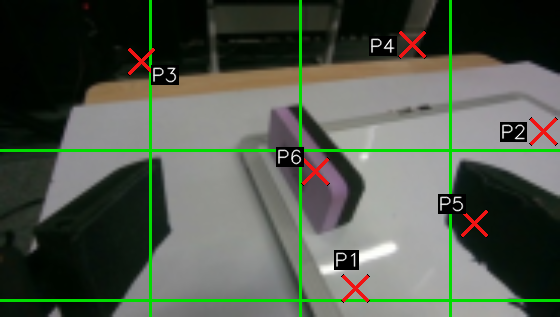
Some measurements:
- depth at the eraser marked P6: 20 cm
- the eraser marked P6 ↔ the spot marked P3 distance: 190 cm
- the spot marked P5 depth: 8 cm
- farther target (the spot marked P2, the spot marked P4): the spot marked P4
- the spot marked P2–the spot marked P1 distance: 35 cm
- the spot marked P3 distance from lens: 177 cm
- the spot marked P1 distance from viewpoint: 19 cm
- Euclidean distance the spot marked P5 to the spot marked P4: 297 cm
